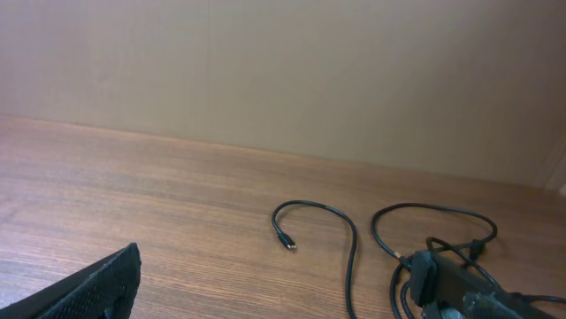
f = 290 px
Along the gripper's pointing direction, the small plug located at (286, 239) lies ahead of the fingertips by 22.7 cm.
Compared with the fingertips, the small plug located at (286, 239) sits off to the side by 0.6 cm to the right.
